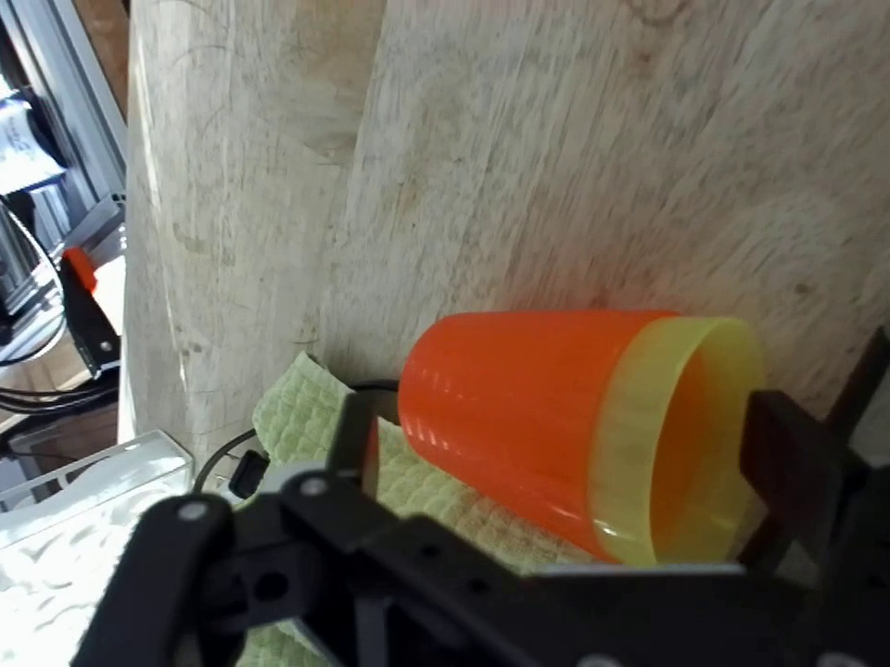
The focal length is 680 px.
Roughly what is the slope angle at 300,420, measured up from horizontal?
22°
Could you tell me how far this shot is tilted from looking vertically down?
41°
